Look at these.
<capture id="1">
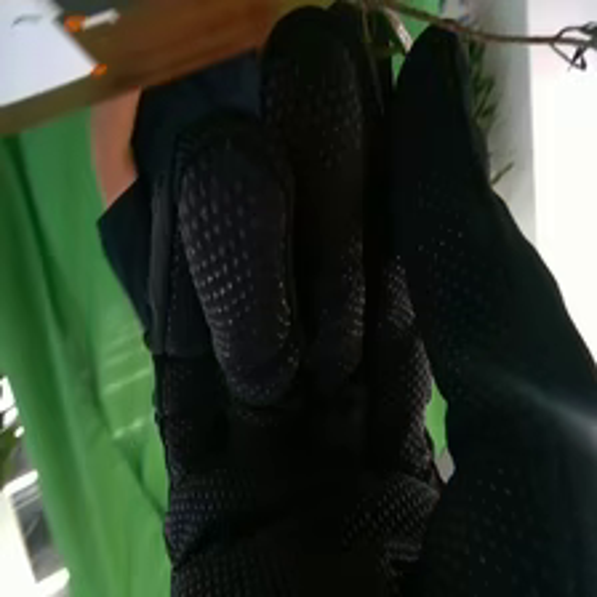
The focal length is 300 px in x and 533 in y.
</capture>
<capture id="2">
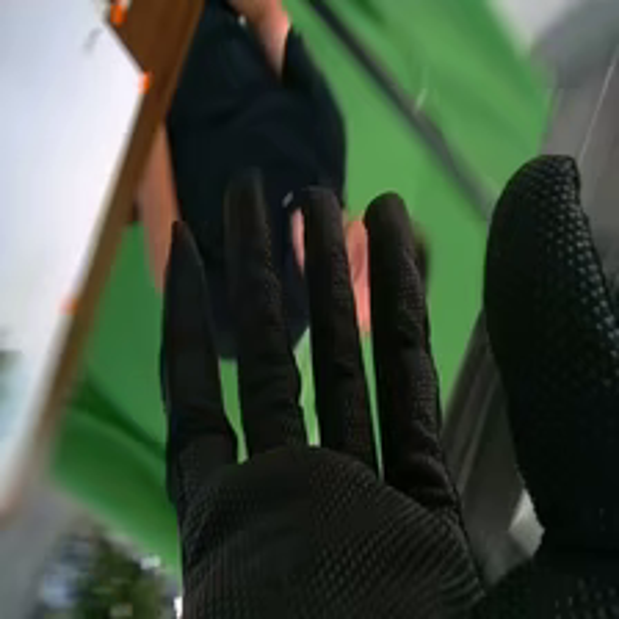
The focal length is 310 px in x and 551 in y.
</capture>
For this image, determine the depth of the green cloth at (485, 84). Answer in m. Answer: 1.375 m
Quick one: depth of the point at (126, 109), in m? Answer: 0.300 m
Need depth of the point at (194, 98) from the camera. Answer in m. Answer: 0.708 m
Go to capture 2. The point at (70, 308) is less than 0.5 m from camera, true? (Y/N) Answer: Y
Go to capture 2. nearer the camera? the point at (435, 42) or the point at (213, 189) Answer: the point at (213, 189)
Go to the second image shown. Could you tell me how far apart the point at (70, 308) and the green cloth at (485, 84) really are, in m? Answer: 1.567 m
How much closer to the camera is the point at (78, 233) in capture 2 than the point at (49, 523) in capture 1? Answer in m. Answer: 0.896 m
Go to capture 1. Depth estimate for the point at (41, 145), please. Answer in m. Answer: 1.058 m
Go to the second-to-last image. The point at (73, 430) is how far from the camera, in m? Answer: 1.157 m
